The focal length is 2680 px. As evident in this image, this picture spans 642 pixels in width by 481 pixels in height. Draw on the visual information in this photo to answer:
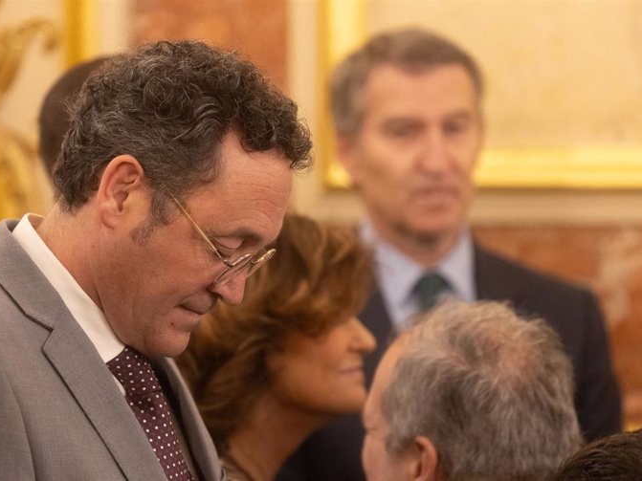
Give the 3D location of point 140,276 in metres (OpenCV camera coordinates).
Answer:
(-0.31, 0.06, 4.63)

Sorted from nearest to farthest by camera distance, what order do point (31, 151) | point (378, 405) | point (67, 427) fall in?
1. point (67, 427)
2. point (378, 405)
3. point (31, 151)

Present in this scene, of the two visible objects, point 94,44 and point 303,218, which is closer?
point 303,218

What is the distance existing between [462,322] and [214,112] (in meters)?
1.36

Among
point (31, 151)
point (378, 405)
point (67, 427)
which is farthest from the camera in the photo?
point (31, 151)

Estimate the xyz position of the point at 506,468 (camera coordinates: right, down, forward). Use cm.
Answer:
(37, 46, 540)

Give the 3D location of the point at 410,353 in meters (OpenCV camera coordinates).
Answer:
(0.19, 0.24, 5.73)

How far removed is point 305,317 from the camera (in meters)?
6.64

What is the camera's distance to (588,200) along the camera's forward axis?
10.6 metres

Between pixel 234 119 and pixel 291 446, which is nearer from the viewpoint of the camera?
pixel 234 119

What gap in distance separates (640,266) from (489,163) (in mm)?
725

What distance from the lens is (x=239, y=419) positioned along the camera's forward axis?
260 inches

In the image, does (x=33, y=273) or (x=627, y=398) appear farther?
(x=627, y=398)

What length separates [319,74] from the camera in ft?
34.6

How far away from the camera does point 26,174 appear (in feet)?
29.6

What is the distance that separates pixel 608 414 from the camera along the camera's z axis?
8594 mm

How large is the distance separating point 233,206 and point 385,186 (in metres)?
5.20

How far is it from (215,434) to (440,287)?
3.13 metres

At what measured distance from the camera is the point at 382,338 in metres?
8.86

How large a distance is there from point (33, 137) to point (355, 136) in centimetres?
121

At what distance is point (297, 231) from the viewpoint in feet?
22.0

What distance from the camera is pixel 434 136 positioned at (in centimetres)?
973

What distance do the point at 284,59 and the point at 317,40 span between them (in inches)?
6.4
